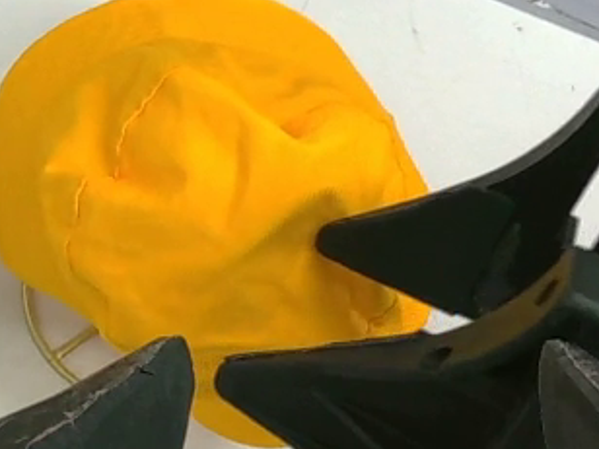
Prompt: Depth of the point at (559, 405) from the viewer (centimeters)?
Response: 12.7

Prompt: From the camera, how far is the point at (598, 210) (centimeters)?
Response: 72.0

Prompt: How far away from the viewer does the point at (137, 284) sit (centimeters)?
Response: 28.2

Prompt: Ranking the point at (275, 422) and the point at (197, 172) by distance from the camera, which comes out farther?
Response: point at (197, 172)

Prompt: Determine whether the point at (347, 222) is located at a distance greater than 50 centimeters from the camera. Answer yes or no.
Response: no

